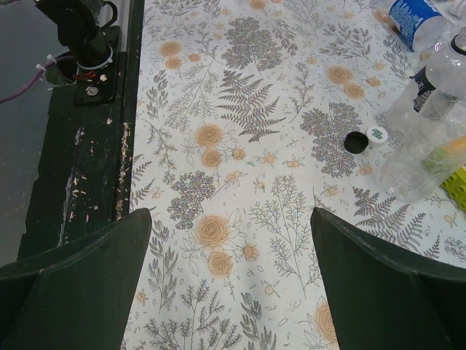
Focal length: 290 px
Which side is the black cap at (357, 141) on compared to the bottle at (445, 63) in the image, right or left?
left

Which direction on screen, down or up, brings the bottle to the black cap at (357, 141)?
down

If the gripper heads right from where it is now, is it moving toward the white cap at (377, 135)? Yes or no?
yes

